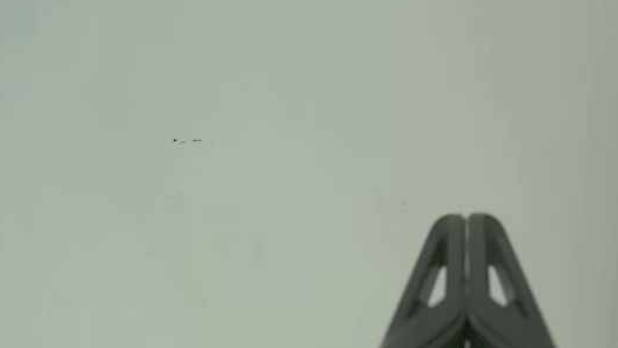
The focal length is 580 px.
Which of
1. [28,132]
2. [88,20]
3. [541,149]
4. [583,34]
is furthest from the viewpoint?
[28,132]

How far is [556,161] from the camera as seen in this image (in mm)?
524

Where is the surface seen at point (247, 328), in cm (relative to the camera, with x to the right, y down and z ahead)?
(-6.9, 17.8, 69.4)

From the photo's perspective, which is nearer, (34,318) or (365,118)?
(365,118)

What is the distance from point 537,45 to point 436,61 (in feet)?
0.294

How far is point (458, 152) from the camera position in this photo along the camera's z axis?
0.537 m

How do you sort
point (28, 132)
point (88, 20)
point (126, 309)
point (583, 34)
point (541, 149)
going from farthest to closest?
1. point (126, 309)
2. point (28, 132)
3. point (88, 20)
4. point (541, 149)
5. point (583, 34)

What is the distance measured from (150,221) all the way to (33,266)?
0.517 ft

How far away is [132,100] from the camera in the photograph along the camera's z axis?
593mm

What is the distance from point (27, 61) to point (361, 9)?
12.29 inches

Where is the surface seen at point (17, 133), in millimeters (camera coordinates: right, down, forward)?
(-273, -38, 639)

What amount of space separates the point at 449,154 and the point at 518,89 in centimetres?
9.1

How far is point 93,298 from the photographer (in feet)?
2.346

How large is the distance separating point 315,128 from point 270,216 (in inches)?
4.34

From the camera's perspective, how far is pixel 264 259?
643 millimetres

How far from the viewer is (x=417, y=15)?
48.9 cm

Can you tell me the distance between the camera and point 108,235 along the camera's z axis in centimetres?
66.6

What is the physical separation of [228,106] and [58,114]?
0.166 m

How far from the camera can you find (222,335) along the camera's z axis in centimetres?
70.4

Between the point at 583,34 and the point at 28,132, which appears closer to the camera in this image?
the point at 583,34

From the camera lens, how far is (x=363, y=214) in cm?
59.7

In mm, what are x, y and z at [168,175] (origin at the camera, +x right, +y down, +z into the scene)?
(-133, 3, 618)

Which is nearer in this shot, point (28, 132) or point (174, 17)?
point (174, 17)
